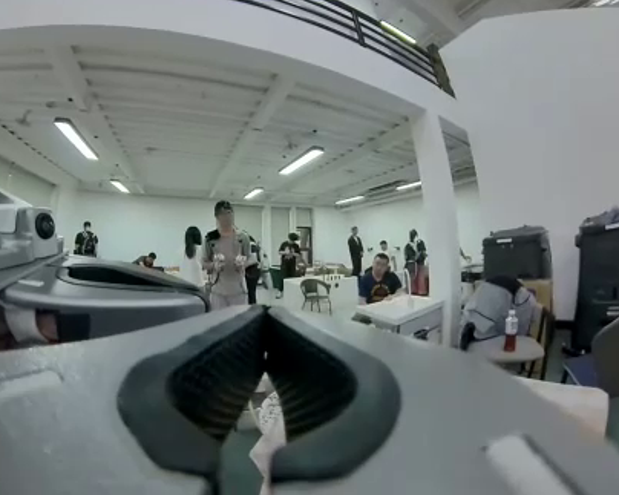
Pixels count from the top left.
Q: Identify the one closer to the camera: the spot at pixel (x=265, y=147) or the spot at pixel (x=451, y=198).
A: the spot at pixel (x=451, y=198)
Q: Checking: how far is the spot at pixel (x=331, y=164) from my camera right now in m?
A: 4.03m
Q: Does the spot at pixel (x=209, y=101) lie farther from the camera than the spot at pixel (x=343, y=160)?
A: nope
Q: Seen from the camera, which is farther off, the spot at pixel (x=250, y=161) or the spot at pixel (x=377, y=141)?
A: the spot at pixel (x=250, y=161)
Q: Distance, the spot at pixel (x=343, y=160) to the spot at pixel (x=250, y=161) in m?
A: 1.63m
